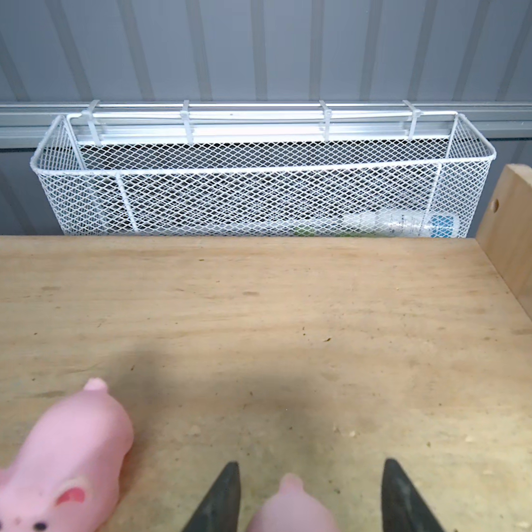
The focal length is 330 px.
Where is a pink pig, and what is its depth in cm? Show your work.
Pixel: (55, 493)
Opposite edges: (25, 440), (94, 530)
Apparent size = sqrt((94 - 25)^2 + (530 - 440)^2) = 113 px
True size: about 3.3 cm
Distance = focal length * true size / apparent size = 330 * 3.3 / 113 = 9.6 cm
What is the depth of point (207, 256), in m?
0.209
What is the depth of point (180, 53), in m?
0.310
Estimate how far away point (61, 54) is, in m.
0.296
